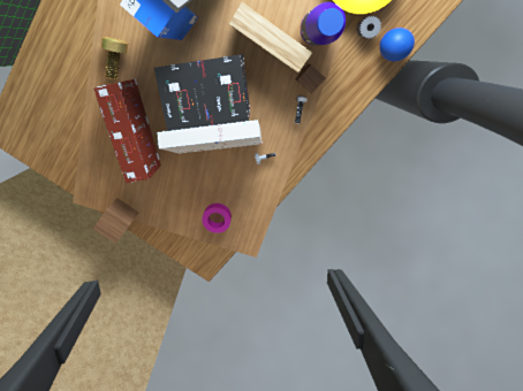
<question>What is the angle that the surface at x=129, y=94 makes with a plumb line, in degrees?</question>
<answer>0 deg</answer>
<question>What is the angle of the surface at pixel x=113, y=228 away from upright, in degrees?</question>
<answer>90 deg</answer>
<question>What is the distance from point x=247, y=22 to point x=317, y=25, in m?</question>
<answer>0.09 metres</answer>
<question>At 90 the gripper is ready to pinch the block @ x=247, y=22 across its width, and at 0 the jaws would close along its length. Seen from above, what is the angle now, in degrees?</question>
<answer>35 deg</answer>
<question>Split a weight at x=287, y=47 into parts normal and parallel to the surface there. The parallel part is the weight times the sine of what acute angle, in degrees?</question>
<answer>0 deg</answer>
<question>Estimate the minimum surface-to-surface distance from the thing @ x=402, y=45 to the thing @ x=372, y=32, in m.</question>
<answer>0.01 metres</answer>
